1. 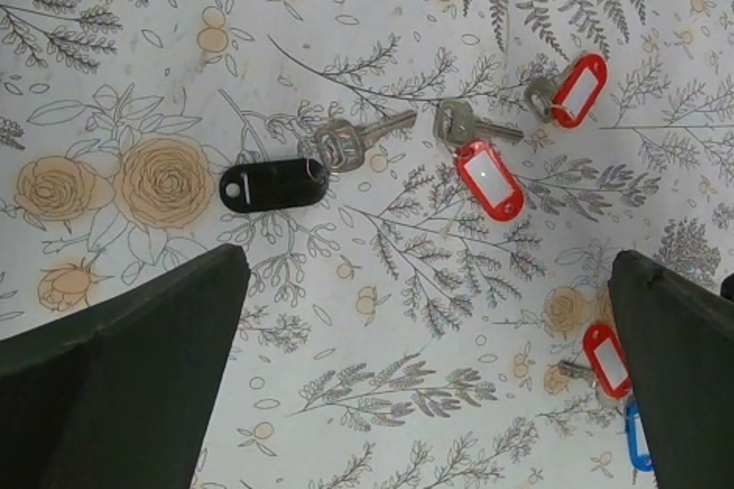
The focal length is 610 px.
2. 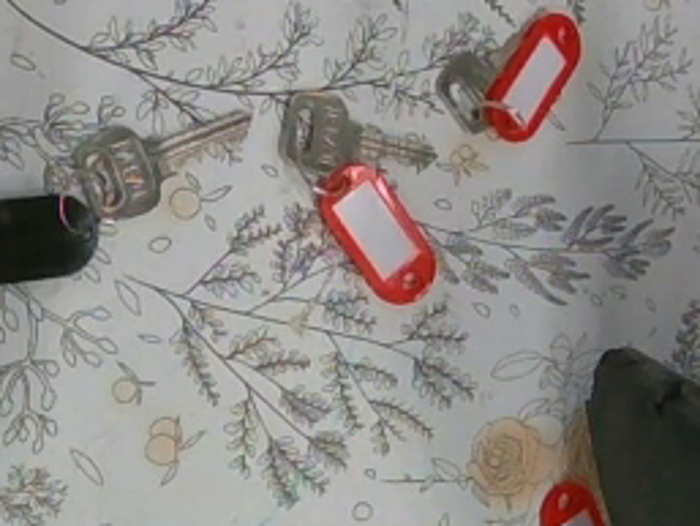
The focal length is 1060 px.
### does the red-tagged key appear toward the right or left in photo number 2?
right

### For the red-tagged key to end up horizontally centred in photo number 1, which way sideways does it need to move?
left

